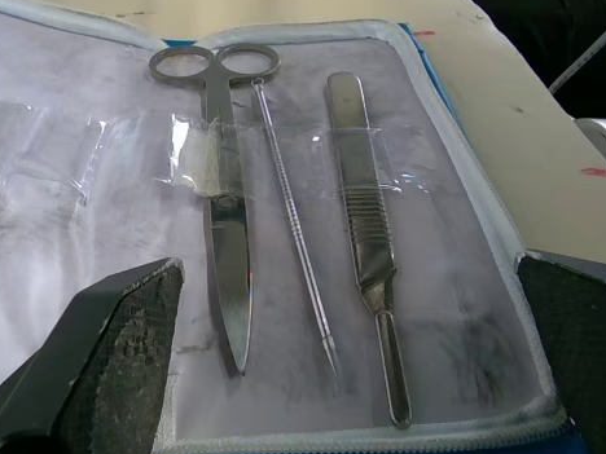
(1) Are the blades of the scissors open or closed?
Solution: Closed
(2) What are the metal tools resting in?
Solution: A zip-up case with clear plastic
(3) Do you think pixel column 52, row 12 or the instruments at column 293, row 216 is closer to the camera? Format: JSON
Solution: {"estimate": "instruments at column 293, row 216"}
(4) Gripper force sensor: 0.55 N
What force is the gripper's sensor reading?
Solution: The gripper's force sensor reads 0.55 N.
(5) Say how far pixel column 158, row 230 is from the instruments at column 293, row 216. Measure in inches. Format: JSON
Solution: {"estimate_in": 1.3}
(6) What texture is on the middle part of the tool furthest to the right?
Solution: Raised ridges across it
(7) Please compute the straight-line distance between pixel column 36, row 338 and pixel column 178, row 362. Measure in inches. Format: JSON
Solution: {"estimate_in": 1.1}
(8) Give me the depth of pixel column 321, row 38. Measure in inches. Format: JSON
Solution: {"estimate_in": 7.6}
